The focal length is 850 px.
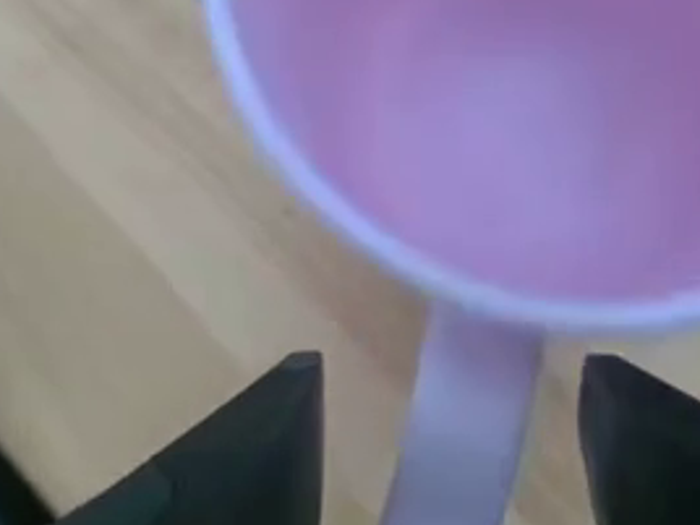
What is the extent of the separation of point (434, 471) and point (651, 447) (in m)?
0.02

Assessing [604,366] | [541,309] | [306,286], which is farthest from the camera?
[306,286]

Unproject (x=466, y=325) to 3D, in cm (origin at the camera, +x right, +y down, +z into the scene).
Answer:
(1.3, 0.7, 9.8)

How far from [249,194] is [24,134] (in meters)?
0.05

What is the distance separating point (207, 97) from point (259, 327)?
50 millimetres

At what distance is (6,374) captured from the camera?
185mm

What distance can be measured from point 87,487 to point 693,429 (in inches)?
5.42

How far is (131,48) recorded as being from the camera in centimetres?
18.5

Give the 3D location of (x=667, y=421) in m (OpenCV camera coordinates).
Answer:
(0.032, 0.016, 0.084)

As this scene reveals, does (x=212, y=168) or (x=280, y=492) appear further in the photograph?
(x=212, y=168)

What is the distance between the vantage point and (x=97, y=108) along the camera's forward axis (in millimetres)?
185

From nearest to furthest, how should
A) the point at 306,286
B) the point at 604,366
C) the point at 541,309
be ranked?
1. the point at 541,309
2. the point at 604,366
3. the point at 306,286

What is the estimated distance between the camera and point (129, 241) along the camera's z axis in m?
0.18

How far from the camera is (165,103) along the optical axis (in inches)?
7.21

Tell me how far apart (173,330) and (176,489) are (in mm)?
115

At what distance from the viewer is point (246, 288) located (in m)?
0.18

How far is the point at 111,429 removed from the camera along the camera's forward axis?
18.1cm

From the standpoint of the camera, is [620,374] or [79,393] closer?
[620,374]

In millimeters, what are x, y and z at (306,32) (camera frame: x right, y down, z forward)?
(-6, -32, 119)

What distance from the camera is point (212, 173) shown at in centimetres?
18.1

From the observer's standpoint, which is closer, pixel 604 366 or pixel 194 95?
pixel 604 366

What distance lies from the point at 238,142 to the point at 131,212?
2.7cm

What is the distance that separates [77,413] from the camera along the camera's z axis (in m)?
0.18
